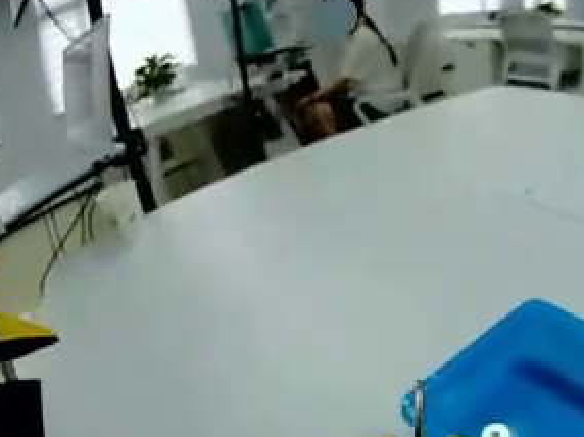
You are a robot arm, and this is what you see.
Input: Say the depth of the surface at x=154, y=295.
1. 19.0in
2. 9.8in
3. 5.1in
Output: 1
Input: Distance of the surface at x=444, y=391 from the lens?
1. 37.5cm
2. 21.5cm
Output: 2
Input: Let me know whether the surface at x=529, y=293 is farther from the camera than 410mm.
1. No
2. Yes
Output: 1
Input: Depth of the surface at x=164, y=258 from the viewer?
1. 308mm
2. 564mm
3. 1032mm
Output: 2
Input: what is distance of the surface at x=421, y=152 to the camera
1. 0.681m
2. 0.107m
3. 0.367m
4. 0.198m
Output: 1
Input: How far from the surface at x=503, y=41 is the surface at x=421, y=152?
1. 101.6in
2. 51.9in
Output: 1
